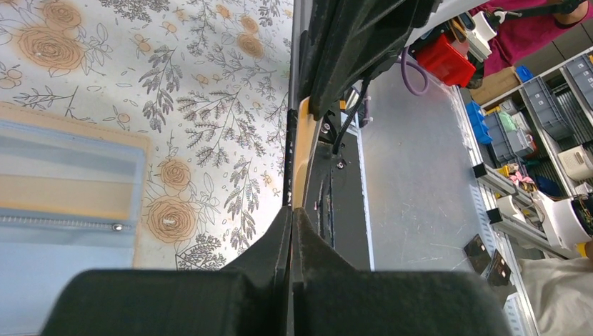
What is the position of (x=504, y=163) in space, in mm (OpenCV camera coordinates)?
(2336, -52, 3421)

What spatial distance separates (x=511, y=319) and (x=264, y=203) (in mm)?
516

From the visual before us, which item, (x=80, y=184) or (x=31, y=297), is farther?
(x=80, y=184)

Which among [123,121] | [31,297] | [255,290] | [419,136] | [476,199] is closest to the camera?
[255,290]

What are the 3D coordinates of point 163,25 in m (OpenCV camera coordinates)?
(-0.146, -0.156, 0.335)

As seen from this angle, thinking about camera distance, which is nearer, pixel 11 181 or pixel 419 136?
pixel 11 181

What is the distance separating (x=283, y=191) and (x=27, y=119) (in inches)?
8.89

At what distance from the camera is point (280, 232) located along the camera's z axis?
4.14 inches

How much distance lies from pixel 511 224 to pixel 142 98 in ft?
2.384

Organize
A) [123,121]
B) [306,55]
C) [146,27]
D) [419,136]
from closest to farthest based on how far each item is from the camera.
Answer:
[306,55] < [123,121] < [146,27] < [419,136]

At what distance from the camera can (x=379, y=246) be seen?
395 mm

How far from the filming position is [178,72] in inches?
12.66

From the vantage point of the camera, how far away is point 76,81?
25.4cm

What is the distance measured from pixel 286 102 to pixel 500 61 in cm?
147.5

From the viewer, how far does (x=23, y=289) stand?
17.9 cm

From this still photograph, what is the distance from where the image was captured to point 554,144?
3.316 m

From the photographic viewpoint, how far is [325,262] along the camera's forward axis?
0.081 meters

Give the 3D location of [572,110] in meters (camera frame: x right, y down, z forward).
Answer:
(2.932, -0.610, 3.225)

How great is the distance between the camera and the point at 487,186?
0.720m

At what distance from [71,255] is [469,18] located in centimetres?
85.7

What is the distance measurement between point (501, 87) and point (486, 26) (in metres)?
3.132

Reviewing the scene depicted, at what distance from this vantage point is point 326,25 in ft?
0.396

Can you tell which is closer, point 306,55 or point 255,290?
point 255,290
